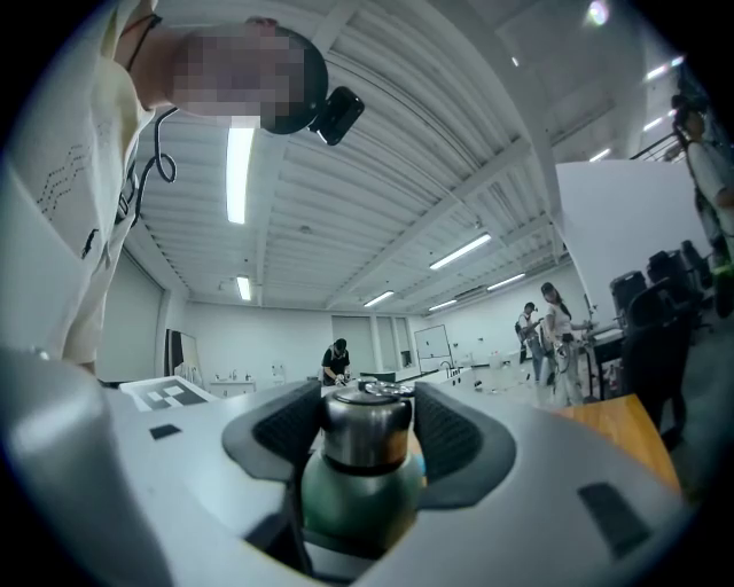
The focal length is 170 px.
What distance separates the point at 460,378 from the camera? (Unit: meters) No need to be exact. 2.38 meters
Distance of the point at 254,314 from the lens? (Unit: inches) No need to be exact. 140 inches
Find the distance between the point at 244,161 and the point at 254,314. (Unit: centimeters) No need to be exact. 349 centimeters
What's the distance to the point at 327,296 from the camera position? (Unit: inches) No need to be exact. 161 inches
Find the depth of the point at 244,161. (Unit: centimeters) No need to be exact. 92 centimeters
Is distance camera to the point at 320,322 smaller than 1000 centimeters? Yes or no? yes
